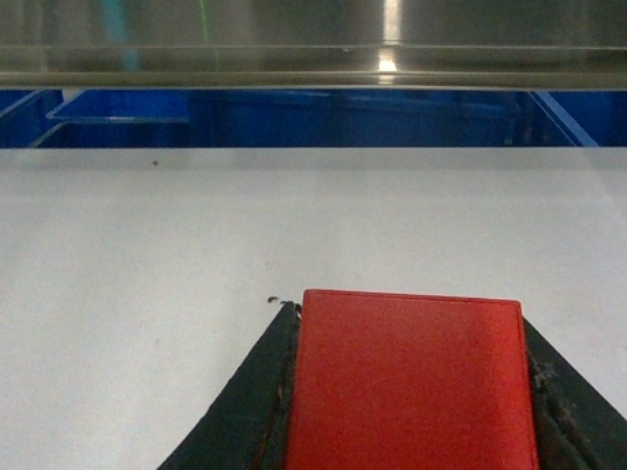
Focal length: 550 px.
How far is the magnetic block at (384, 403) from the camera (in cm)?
7.4
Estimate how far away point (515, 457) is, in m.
0.07
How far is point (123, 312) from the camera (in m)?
0.35
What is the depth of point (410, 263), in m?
0.39
